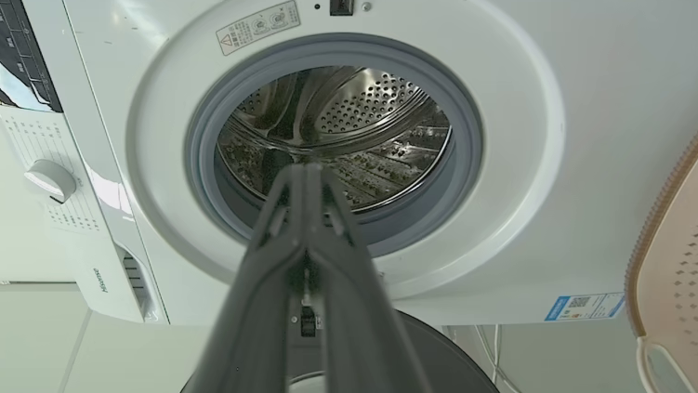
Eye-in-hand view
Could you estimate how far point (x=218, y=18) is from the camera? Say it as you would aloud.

Forty centimetres.

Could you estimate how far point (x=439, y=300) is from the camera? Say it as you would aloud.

Seventy-two centimetres.

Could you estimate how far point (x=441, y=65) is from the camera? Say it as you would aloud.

Forty-seven centimetres.

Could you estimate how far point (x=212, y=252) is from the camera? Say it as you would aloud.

Sixty-three centimetres.

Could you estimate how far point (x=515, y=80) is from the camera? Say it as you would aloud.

Forty-eight centimetres.

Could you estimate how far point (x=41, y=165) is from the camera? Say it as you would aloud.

Forty-nine centimetres.

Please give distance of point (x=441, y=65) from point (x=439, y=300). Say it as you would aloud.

Thirty-eight centimetres.

